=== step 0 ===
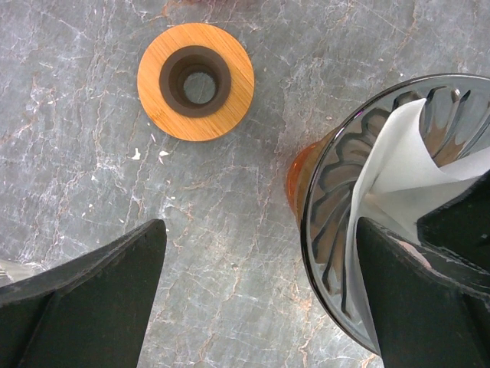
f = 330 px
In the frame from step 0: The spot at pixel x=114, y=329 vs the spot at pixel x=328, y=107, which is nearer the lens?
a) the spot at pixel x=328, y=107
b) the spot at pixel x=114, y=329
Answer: b) the spot at pixel x=114, y=329
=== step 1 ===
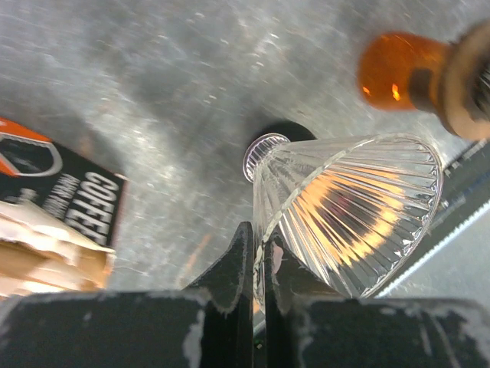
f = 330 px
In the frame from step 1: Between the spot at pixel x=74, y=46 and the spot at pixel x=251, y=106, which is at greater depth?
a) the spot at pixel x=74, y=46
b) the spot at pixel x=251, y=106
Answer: b) the spot at pixel x=251, y=106
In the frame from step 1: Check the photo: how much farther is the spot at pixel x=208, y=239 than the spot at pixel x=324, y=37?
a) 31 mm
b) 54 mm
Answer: b) 54 mm
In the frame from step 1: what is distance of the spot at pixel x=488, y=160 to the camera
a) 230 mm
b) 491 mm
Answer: b) 491 mm
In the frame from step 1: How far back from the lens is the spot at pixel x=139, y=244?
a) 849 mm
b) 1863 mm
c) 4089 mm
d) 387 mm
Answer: d) 387 mm
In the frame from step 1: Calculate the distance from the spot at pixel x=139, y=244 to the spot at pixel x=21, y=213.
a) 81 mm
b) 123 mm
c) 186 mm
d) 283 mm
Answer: c) 186 mm
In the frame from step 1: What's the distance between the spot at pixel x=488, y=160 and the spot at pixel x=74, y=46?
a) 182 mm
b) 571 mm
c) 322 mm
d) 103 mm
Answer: b) 571 mm
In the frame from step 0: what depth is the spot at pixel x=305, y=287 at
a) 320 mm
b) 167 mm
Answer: a) 320 mm
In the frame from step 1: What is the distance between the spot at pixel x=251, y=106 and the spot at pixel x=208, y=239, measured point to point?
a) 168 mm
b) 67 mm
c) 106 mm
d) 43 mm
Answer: a) 168 mm
